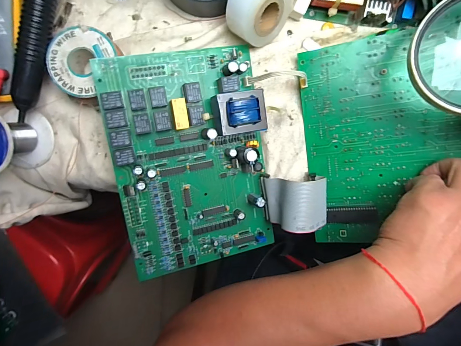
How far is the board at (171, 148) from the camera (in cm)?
28.0
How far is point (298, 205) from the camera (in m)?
0.268
